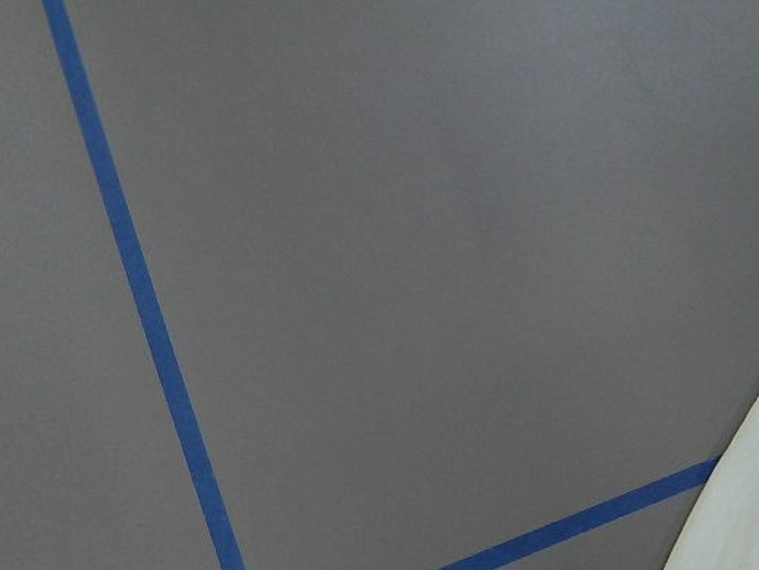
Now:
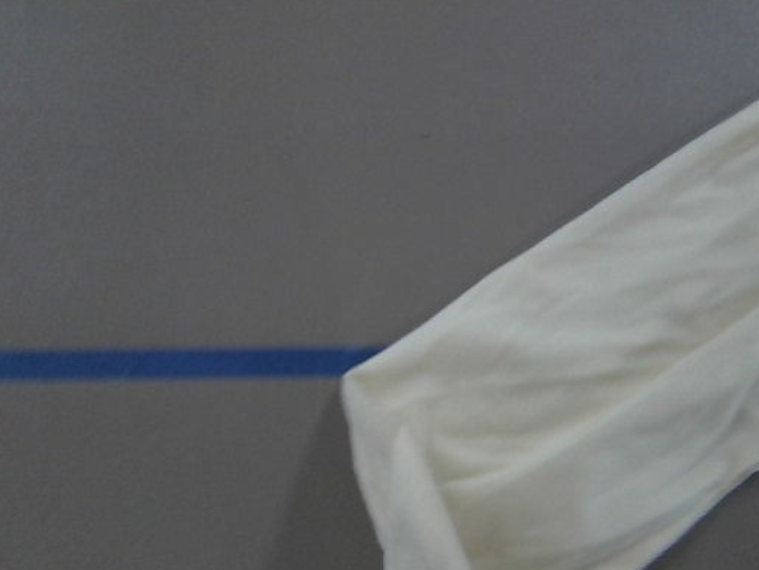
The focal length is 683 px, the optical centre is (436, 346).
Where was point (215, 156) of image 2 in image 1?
[572, 389]
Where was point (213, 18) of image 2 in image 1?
[530, 291]
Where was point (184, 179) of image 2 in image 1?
[559, 412]
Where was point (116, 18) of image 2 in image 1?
[468, 313]
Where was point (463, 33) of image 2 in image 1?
[689, 246]
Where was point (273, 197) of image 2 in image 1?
[618, 403]
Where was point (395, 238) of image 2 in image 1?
[701, 403]
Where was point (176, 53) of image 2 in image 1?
[518, 325]
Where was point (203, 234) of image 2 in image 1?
[586, 444]
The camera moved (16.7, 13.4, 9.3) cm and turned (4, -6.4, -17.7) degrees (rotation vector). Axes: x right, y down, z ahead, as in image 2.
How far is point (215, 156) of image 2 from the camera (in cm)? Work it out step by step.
Match in image 1: (572, 389)
Lens distortion: small
Without the rotation = (572, 389) rotated by (-4, 6.4, 17.7) degrees = (626, 491)
Parallax in x = 626 - 215 = 411 px
Pixels from centre = 626 - 436 = 190 px
Depth = (focal length * move right - pixels from centre * move ahead) / parallax = (683 * 16.7 - 190 * 9.3) / 411 = (11406.1 - 1767) / 411 = 9639.1 / 411 = 23.5 cm
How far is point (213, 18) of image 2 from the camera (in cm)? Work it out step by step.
Match in image 1: (530, 291)
Lens distortion: small
Without the rotation = (530, 291) rotated by (-4, 6.4, 17.7) degrees = (613, 381)
Parallax in x = 613 - 213 = 400 px
Pixels from centre = 613 - 436 = 177 px
Depth = (focal length * move right - pixels from centre * move ahead) / parallax = (683 * 16.7 - 177 * 9.3) / 400 = (11406.1 - 1646.1) / 400 = 9760 / 400 = 24.4 cm
